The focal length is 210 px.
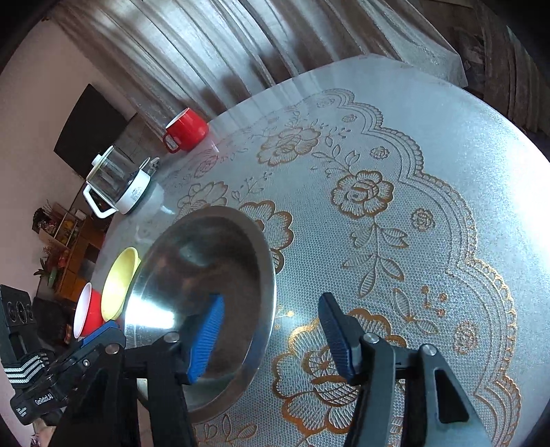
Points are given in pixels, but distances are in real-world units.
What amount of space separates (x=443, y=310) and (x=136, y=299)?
0.848 feet

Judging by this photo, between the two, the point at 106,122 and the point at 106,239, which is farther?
the point at 106,122

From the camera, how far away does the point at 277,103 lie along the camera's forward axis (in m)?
0.370

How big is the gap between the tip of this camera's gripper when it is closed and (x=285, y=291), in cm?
3.4

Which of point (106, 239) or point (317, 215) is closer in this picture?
point (317, 215)

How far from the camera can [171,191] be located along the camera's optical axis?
1.257 ft

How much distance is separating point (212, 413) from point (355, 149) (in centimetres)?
25.7

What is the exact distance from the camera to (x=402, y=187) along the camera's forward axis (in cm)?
15.3

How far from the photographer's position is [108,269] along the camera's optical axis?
392 mm

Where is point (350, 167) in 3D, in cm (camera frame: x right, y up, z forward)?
(8.0, 7.3, 19.2)

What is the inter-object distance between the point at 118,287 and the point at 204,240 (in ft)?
0.719

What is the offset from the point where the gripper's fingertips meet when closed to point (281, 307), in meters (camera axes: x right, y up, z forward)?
(0.007, -0.015, 0.027)

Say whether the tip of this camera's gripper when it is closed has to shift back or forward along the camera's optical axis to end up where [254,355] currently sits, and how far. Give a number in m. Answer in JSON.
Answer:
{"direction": "back", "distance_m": 0.039}

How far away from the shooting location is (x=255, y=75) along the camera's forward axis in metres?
1.177

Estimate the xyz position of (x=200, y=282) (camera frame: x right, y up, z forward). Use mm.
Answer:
(-67, -40, 193)

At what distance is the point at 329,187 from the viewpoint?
0.629 ft

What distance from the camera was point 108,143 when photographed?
4.681 ft

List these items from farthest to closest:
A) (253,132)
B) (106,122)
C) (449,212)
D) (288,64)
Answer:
(106,122) > (288,64) > (253,132) > (449,212)

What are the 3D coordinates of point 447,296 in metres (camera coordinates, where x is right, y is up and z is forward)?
(0.115, -0.036, 0.098)

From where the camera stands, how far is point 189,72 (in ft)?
3.543

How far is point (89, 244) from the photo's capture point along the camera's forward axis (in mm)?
2091

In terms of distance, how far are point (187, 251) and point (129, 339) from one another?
0.351 feet

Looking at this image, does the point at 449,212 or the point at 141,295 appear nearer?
the point at 449,212

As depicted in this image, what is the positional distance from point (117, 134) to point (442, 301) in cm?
224.5

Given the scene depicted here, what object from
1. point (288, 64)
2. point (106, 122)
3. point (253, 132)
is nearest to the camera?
point (253, 132)

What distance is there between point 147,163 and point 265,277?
1.959 feet

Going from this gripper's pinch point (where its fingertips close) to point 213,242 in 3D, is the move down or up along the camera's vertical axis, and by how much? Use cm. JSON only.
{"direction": "up", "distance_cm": 3.4}
